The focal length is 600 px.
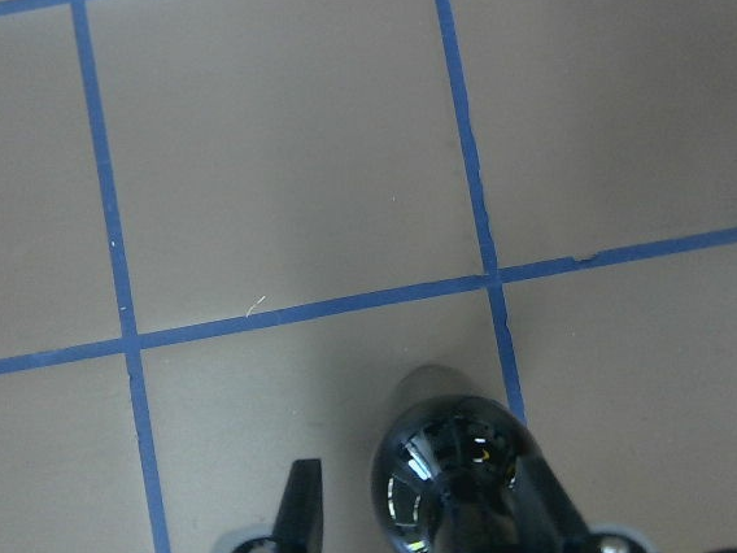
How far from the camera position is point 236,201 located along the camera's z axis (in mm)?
399

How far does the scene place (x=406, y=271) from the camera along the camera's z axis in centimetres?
39.5

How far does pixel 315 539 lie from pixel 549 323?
0.948 ft

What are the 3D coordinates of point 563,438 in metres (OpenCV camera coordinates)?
(0.127, 0.105, 0.389)

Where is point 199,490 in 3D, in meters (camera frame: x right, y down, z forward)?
(-0.110, 0.139, 0.392)

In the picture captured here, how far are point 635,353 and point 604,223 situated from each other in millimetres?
87

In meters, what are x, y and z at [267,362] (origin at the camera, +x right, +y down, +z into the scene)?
(-0.066, 0.057, 0.394)

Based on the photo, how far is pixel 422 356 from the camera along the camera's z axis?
0.392 m

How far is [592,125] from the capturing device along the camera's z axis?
0.397m

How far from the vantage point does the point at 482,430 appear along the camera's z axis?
207 mm

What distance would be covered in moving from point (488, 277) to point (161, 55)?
26.5 cm

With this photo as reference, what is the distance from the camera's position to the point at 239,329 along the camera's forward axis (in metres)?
0.395

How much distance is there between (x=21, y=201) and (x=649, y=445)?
44.4cm

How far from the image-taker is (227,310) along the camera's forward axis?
396mm

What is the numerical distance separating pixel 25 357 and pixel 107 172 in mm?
134

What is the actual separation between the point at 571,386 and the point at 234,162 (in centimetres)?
26.6

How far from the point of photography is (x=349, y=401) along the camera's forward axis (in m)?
0.392

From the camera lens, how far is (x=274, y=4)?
40.4 cm
